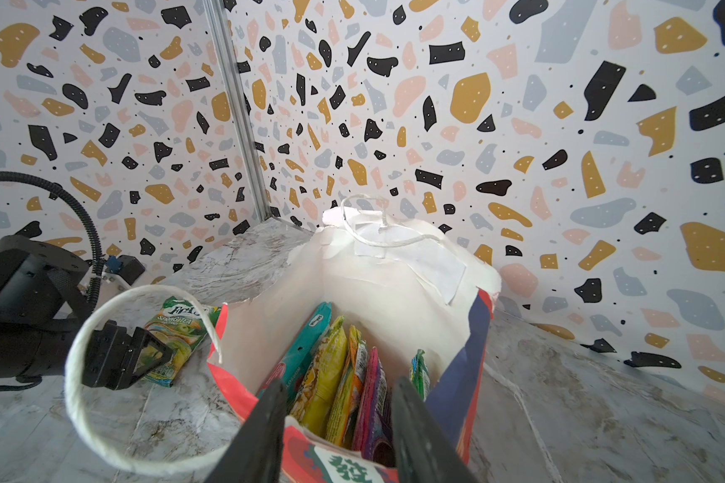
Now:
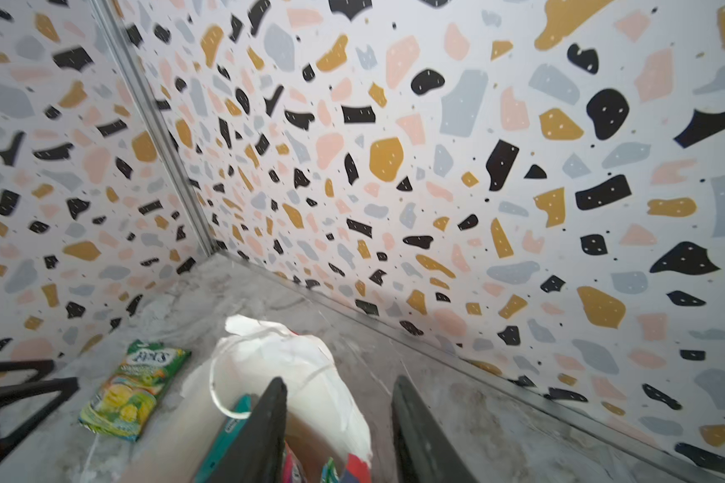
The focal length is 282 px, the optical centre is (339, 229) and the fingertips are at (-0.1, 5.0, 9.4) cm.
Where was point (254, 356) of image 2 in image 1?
[344, 253]
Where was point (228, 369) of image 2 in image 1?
[317, 262]
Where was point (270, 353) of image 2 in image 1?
[361, 249]
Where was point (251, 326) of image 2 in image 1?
[350, 215]
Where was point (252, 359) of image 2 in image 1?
[341, 256]
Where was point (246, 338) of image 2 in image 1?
[342, 227]
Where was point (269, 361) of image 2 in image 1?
[358, 259]
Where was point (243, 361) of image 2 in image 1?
[332, 259]
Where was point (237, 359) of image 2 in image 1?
[326, 255]
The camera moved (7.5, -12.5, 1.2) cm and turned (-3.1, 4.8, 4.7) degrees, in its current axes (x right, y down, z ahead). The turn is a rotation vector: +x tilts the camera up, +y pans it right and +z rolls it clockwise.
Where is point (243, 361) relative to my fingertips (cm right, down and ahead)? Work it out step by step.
Match in image 1: (332, 259)
Lens distortion: small
Without the rotation = (332, 259) rotated by (3.1, -4.8, -4.7) degrees = (310, 245)
Disparity in y = 245 − 361 = -116 px
Pixels from centre = 245 − 229 = 16 px
Depth = (focal length × move down − pixels from centre × move ahead) / disparity = (282 × (-12.5) − 16 × 1.2) / (-116) = (-3525 − 19.2) / (-116) = -3544.2 / (-116) = 30.6 cm
Right of the camera ≈ -10.4 cm
Down from the camera ≈ 13.4 cm
Offset = (right, down, depth) − fingertips = (-10.4, 13.4, 30.6) − (-0.1, 5.0, 9.4) = (-10.3, 8.4, 21.2) cm
Between the fingers? no
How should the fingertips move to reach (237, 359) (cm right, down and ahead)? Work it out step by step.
Match in image 1: (326, 255)
Lens distortion: small
Without the rotation = (326, 255) rotated by (3.1, -4.8, -4.7) degrees = (304, 242)
Disparity in y = 242 − 359 = -117 px
Pixels from centre = 242 − 229 = 13 px
Depth = (focal length × move down − pixels from centre × move ahead) / disparity = (282 × (-12.5) − 13 × 1.2) / (-117) = (-3525 − 15.6) / (-117) = -3540.6 / (-117) = 30.3 cm
Right of the camera ≈ -11.0 cm
Down from the camera ≈ 13.0 cm
Offset = (right, down, depth) − fingertips = (-11.0, 13.0, 30.3) − (-0.1, 5.0, 9.4) = (-10.9, 8.0, 20.9) cm
Between the fingers? no
